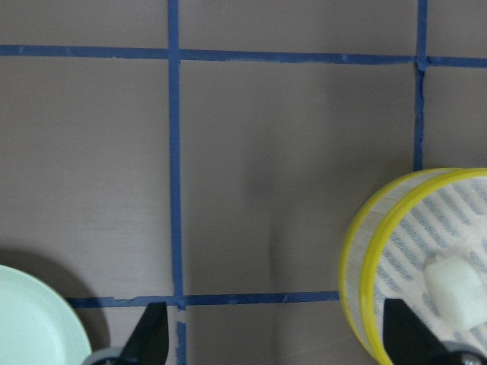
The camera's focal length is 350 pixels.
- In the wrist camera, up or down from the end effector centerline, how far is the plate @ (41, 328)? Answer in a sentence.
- Nudge it 4.0 inches down.
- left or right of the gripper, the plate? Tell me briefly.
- Confirmed: left.
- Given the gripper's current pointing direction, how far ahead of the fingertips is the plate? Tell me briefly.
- Something like 6.5 inches.
